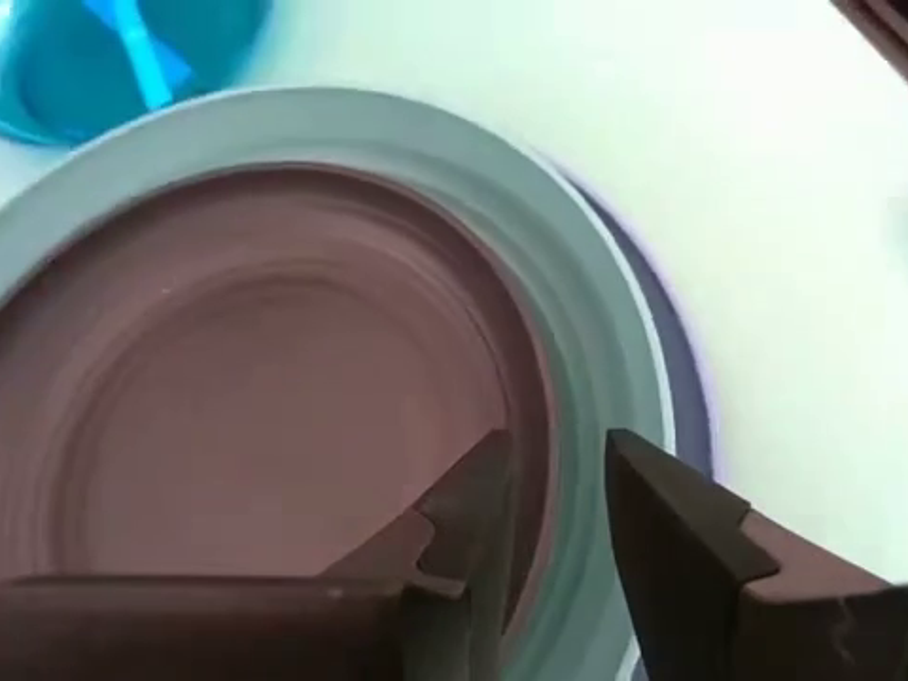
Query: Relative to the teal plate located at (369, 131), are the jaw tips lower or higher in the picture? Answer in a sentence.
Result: The jaw tips are lower in the picture.
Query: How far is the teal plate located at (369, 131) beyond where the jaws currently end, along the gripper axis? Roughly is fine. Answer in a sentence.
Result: The gripper's remaining advance to be level with the teal plate located at (369, 131) is 0.12 m.
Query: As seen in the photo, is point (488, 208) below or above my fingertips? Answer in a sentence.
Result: In the photo, point (488, 208) is above the fingertips.
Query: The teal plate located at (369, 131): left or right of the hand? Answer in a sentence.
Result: The teal plate located at (369, 131) lies to the gripper's left.
